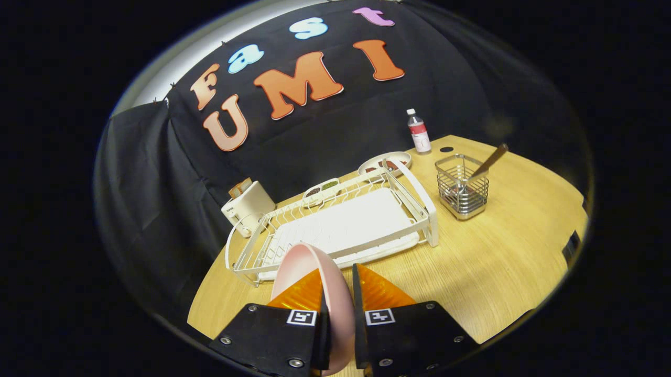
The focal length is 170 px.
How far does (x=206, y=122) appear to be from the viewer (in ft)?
2.14

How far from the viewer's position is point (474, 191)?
0.25m

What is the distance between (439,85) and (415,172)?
0.56 m

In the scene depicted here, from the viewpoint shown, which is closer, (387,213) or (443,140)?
(387,213)

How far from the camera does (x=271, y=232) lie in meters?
0.51

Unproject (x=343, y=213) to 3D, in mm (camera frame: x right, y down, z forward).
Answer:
(10, 55, 461)

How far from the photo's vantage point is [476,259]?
0.17 m

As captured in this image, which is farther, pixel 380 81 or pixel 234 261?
pixel 380 81

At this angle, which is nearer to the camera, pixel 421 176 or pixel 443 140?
pixel 421 176

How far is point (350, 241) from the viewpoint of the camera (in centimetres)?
34.0

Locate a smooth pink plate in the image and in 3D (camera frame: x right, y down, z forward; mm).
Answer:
[337, 300], at (-1, 71, 83)

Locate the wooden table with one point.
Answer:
(487,262)

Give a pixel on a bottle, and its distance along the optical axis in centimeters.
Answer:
(418,132), 53.0 centimeters

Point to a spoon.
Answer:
(487,162)

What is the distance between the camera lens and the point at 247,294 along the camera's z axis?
28.6cm

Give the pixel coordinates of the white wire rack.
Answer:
(335, 225)

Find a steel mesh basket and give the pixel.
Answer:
(462,186)

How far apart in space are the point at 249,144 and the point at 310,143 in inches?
12.46

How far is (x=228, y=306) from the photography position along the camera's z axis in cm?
25.3

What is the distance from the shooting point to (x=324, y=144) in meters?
0.74

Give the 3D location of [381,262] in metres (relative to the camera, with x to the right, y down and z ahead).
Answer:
(0.071, 0.130, 0.264)

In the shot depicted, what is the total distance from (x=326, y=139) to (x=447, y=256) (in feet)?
2.26

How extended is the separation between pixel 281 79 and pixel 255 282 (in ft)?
2.87
